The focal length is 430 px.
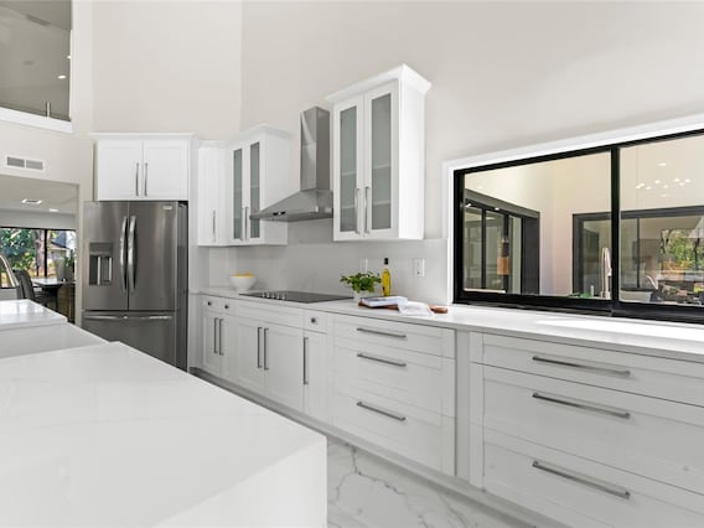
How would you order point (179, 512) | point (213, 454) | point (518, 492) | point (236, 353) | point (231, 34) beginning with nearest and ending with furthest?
1. point (179, 512)
2. point (213, 454)
3. point (518, 492)
4. point (236, 353)
5. point (231, 34)

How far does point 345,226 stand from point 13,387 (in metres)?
2.25

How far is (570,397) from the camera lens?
1.73 m

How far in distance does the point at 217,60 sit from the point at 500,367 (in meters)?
4.29

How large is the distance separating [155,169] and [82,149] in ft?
2.84

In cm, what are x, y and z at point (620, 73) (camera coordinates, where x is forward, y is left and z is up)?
(216, -132, 94)

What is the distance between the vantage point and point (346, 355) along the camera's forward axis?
259 cm

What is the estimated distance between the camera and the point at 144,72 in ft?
14.3

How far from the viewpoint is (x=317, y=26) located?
374 centimetres

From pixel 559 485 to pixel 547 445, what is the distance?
15 centimetres

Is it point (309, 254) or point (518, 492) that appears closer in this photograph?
point (518, 492)

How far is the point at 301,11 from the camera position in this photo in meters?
3.91

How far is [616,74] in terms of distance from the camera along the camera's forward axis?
217 centimetres

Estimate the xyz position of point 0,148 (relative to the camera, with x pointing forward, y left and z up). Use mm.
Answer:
(3672, 3079, 1014)

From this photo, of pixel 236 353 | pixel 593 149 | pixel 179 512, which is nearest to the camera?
pixel 179 512

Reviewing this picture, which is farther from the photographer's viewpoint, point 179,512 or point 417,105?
point 417,105

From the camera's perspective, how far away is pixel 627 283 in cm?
224

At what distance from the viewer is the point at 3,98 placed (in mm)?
3734

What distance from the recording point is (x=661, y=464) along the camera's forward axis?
5.01 ft

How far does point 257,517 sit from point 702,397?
5.05 ft

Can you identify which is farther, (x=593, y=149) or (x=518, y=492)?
(x=593, y=149)

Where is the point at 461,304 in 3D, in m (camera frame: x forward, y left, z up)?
(2.84, -0.71, -0.26)

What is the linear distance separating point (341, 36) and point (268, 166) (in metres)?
1.23
